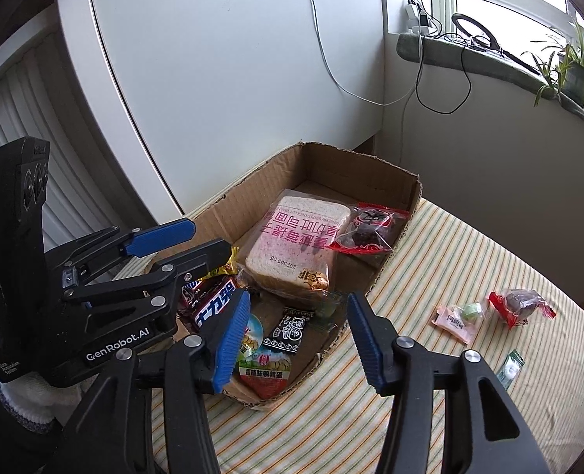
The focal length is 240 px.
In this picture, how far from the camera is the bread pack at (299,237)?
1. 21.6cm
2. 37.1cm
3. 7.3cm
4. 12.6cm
1. 21.6cm
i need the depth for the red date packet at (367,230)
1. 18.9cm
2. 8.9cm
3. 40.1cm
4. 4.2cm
1. 18.9cm
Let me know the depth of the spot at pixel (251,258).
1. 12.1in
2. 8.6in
2. 8.6in
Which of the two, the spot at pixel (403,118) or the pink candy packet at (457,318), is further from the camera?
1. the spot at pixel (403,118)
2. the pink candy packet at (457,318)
1. the spot at pixel (403,118)
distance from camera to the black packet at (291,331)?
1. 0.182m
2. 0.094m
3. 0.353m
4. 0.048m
1. 0.182m
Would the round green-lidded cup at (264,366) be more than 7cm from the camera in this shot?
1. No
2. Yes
2. Yes
